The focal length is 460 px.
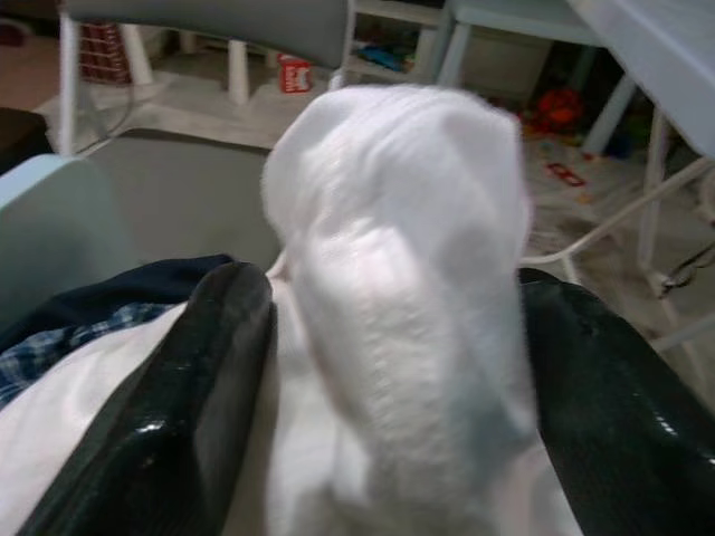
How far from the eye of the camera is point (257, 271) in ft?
0.300

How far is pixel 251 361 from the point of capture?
8.0cm

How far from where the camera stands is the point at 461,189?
0.072m

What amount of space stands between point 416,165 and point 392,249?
0.044ft

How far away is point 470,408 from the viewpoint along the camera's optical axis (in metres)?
0.066

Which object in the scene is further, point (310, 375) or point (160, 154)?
point (160, 154)

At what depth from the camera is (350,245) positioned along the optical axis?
0.238 feet

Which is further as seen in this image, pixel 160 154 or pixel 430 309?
pixel 160 154

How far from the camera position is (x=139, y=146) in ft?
2.621

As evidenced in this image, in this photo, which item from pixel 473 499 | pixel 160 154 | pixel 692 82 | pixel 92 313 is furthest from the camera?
pixel 160 154

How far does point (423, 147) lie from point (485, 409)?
1.60 inches

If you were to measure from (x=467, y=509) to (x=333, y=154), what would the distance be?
0.058m

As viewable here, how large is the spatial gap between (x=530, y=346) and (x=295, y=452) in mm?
45

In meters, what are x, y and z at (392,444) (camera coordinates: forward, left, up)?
(0.065, -0.004, -0.025)

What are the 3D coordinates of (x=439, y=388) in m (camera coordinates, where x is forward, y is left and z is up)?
(0.064, -0.010, -0.017)

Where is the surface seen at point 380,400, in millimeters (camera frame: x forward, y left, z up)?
(66, -2, -19)

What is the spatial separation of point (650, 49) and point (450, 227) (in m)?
0.531

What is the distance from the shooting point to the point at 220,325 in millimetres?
69

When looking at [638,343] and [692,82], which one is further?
[692,82]

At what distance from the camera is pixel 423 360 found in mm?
65

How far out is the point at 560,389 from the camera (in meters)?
0.070

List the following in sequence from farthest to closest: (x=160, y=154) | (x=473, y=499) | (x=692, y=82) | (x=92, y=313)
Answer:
(x=160, y=154), (x=692, y=82), (x=92, y=313), (x=473, y=499)
